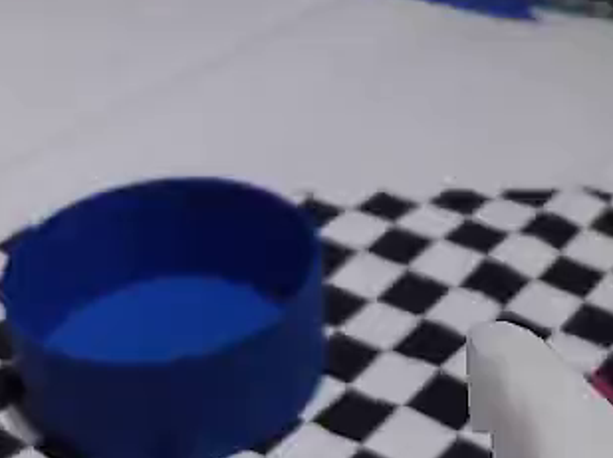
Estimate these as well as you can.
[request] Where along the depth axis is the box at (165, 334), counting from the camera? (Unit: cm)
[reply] In camera coordinates, the box at (165, 334) has a depth of 36.3 cm.
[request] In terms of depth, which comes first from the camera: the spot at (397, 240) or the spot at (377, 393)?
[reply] Between the spot at (397, 240) and the spot at (377, 393), the one closer to the camera is the spot at (377, 393).
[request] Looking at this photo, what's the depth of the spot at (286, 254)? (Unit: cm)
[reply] The spot at (286, 254) sits 36.1 cm from the camera.
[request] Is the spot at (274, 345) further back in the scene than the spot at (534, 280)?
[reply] no
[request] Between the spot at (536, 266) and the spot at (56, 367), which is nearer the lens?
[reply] For the spot at (56, 367) versus the spot at (536, 266), closer to the camera is the spot at (56, 367).
